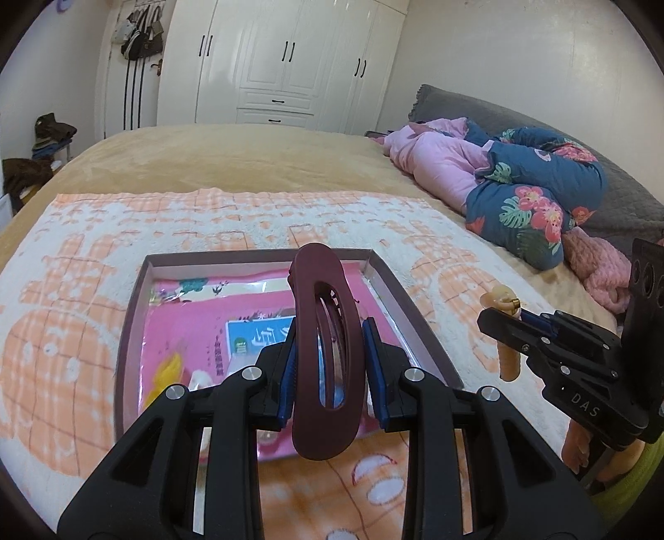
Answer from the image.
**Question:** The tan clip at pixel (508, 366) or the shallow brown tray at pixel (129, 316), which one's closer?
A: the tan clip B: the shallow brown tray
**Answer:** A: the tan clip

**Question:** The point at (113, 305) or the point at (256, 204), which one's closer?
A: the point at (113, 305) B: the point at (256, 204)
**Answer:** A: the point at (113, 305)

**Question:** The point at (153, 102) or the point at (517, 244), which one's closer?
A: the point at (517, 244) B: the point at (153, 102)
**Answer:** A: the point at (517, 244)

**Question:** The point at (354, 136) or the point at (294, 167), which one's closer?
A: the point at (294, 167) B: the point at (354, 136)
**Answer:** A: the point at (294, 167)

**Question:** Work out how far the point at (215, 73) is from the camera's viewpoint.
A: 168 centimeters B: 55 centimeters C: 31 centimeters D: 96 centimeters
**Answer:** A: 168 centimeters

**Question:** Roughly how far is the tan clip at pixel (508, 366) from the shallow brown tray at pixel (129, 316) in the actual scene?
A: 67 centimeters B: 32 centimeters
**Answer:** B: 32 centimeters

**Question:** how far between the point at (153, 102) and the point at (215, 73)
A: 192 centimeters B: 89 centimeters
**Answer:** B: 89 centimeters

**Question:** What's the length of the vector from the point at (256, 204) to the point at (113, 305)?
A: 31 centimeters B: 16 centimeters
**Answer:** A: 31 centimeters

